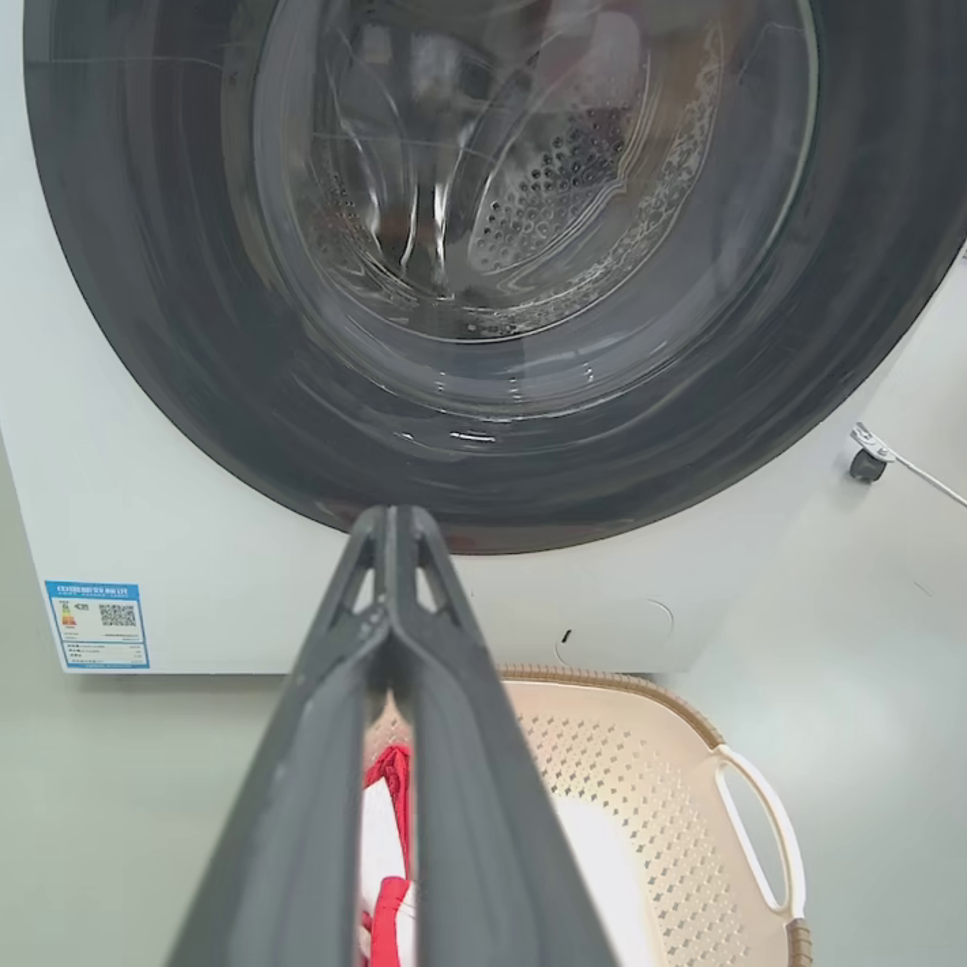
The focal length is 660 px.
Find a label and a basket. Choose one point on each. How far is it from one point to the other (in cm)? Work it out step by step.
Label: at (96, 608), depth: about 52.0 cm
Basket: at (635, 757), depth: about 51.2 cm
Difference across the image: about 43.9 cm
Depth difference = 52.0 - 51.2 = 0.8 cm
Distance = sqrt(difference across the image^2 + depth difference^2) = sqrt(43.9^2 + 0.8^2) = 43.9 cm
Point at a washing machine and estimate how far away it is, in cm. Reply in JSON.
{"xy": [484, 254], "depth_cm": 41.8}
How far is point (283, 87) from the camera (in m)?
0.31
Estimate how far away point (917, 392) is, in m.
1.44
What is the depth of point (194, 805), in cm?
53.5
